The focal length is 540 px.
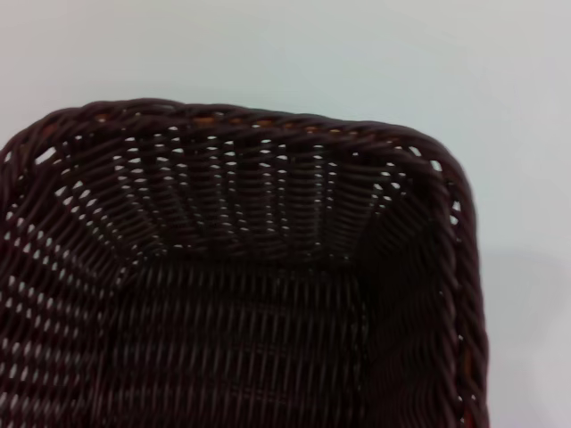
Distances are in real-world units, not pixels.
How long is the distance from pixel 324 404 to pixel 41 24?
33.3cm

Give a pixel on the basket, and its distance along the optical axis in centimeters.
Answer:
(242, 304), 28.4 centimeters

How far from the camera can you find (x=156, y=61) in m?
0.378

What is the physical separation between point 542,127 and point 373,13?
143 mm

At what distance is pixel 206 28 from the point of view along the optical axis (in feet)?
1.284

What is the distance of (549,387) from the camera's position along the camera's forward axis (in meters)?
0.267

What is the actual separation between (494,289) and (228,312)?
142 mm

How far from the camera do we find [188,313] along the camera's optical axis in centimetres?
28.2

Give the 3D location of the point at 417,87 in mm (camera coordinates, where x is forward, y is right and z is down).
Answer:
(359, 83, -84)

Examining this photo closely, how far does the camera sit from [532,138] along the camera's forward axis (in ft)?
1.103

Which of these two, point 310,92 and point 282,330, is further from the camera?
point 310,92

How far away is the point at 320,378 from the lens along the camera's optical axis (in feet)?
0.876

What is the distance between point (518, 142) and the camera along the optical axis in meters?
0.335

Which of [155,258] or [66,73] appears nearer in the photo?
[155,258]

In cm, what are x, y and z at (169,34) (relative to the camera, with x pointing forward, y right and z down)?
(39.0, -8.8, -13.0)

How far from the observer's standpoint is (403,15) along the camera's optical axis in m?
0.391

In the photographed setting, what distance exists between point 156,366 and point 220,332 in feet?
0.116
